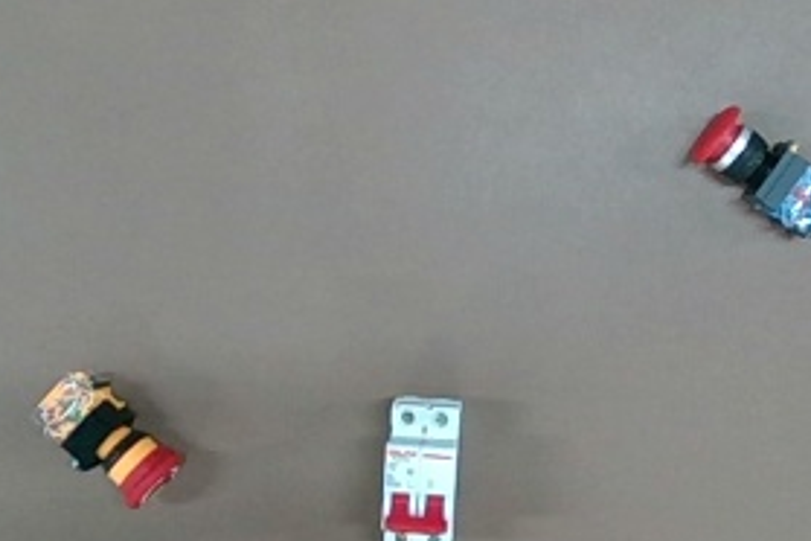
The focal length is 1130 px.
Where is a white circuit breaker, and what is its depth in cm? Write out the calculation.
Location: (420, 478)
Opposite edges: (381, 472), (456, 477)
Span in pixels = √((456 - 381)² + (477 - 472)²) = 75 px
Physical span ≈ 3.8 cm
Distance from the camera = focal length × physical span / span in pixels = 1130 × 3.8 / 75 = 57.3 cm
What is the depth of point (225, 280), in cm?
62.7
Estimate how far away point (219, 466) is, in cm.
62.9
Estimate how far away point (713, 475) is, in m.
0.634
